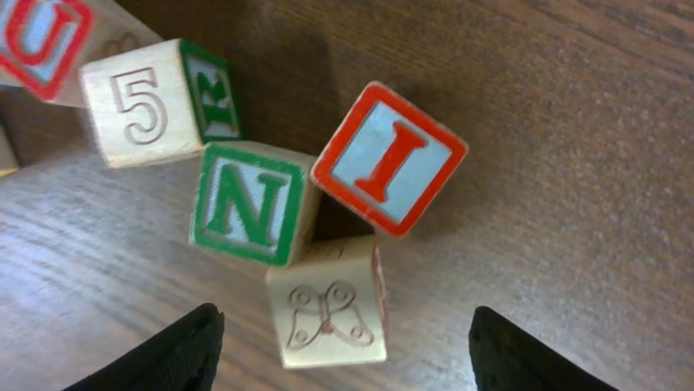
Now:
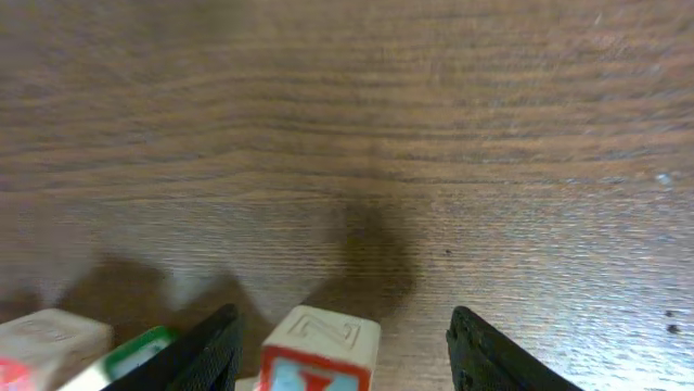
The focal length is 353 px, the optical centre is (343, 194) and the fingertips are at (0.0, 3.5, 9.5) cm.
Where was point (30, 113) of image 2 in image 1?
out of view
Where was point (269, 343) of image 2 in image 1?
[374, 86]
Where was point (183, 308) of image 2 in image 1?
[256, 55]
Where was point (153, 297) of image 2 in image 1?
[232, 26]
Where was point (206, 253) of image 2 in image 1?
[304, 4]
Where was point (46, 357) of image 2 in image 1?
[106, 20]
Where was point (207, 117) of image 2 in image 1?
out of view
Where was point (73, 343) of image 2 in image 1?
[131, 27]
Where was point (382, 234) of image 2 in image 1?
[497, 59]
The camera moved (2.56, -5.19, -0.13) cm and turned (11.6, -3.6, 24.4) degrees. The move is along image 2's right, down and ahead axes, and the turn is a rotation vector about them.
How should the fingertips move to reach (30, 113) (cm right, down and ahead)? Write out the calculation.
In image 1: out of view, so can't triangulate
Estimated depth ≈ 14.4 cm
Right of the camera = (x - centre x) × depth / focal length = (30 - 343) × 14.4 / 353 = -12.8 cm
Down from the camera = (y - centre y) × depth / focal length = (113 - 194) × 14.4 / 353 = -3.3 cm
From the fingertips = (right, down, depth) - fingertips = (-12.8, -3.3, 14.4) - (0.0, 3.5, 9.5) = (-12.8, -6.8, 4.9) cm
Between the fingers? no
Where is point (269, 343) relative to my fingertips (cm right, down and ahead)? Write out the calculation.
In image 1: (374, 86)
Lens distortion: small
Without the rotation = (374, 86) rotated by (-11.6, 3.6, -24.4) degrees = (363, 151)
Shift in y = 151 - 343 = -192 px
Pixels from centre = 151 - 194 = -43 px
Depth = (focal length × move down - pixels from centre × move ahead) / shift = (353 × (-5.19) - (-43) × (-0.13)) / (-192) = (-1832.07 - 5.59) / (-192) = -1837.66 / (-192) = 9.6 cm
Right of the camera = (x - centre x) × depth / focal length = (269 - 343) × 9.6 / 353 = -2.0 cm
Down from the camera = (y - centre y) × depth / focal length = (343 - 194) × 9.6 / 353 = 4.1 cm
From the fingertips = (right, down, depth) - fingertips = (-2.0, 4.1, 9.6) - (0.0, 3.5, 9.5) = (-2.0, 0.6, 0.1) cm
Between the fingers? maybe
